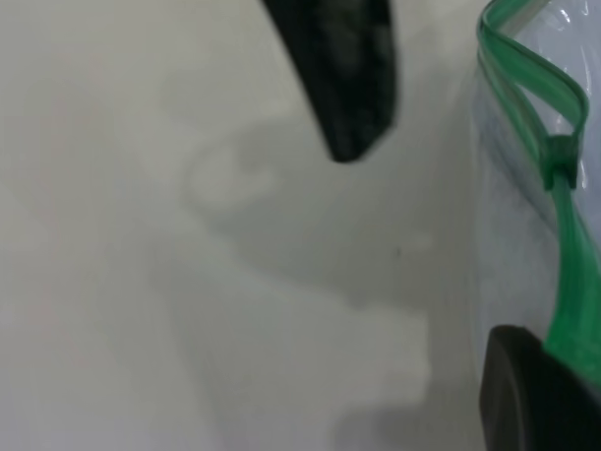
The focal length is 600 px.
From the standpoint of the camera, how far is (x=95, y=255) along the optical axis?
0.31 metres

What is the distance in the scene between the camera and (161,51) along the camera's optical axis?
34.5 cm

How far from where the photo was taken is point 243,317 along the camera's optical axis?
0.930 feet

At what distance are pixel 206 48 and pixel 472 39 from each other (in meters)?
0.14

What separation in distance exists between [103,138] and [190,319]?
0.12 metres

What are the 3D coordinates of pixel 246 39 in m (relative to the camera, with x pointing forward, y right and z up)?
(0.337, -0.030, 0.103)

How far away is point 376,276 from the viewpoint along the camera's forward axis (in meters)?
0.28

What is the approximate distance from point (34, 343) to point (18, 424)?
0.125 ft

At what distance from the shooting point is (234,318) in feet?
0.93

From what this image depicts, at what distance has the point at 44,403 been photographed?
0.29 metres

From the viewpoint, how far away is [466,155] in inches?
11.42

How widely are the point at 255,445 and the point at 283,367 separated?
3.5cm

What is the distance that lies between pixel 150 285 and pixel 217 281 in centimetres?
3.5

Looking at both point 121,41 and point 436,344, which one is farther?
point 121,41

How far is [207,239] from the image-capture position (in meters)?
0.30

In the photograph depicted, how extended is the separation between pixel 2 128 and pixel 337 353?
0.23 m

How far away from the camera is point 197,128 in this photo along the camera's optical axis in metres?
0.32

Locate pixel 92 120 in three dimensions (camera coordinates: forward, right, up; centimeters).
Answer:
(33.8, -11.5, 5.8)

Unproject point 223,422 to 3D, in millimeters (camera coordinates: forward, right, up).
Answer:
(268, -34, -88)
